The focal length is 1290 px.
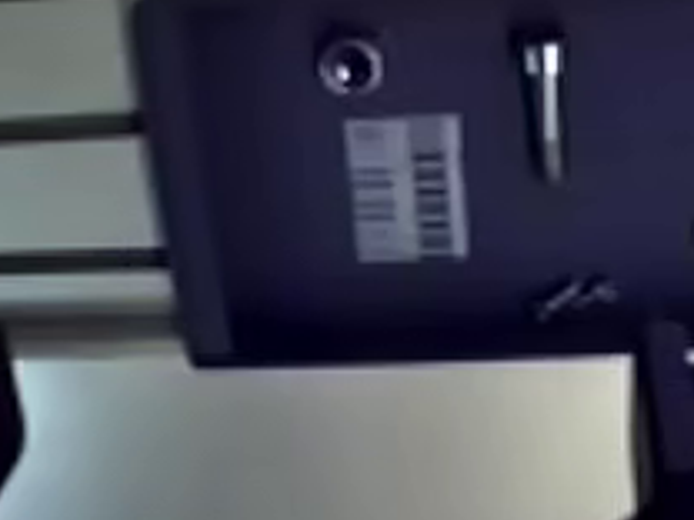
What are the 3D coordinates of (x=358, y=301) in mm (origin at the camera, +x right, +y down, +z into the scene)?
(4, 14, 430)

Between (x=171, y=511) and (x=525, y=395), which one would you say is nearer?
(x=525, y=395)

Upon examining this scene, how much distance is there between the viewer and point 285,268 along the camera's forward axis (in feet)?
1.40

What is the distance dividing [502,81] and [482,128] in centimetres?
1.7

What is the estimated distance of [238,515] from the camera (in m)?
0.48

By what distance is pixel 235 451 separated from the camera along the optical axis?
1.517 ft

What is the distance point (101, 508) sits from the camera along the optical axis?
0.48 meters

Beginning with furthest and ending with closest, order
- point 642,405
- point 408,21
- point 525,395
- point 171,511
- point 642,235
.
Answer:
point 171,511 > point 525,395 > point 642,235 > point 408,21 > point 642,405

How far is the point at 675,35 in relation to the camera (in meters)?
0.37

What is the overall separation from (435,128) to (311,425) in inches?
4.78

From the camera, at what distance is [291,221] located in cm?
41.8

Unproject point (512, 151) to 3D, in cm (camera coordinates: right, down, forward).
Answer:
(5.2, -3.4, 39.8)

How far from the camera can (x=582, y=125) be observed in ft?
1.28

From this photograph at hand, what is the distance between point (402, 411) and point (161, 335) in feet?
0.29

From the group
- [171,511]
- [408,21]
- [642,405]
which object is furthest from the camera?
[171,511]

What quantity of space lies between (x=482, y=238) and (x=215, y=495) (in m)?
0.15

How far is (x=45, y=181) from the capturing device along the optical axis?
1.409ft

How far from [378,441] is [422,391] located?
27 millimetres

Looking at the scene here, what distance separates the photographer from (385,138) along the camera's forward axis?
15.75 inches

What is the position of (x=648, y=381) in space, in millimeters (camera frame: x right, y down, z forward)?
(35, 14, 147)

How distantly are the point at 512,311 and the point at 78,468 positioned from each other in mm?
176

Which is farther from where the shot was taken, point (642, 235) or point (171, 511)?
point (171, 511)

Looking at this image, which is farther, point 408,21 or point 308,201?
point 308,201
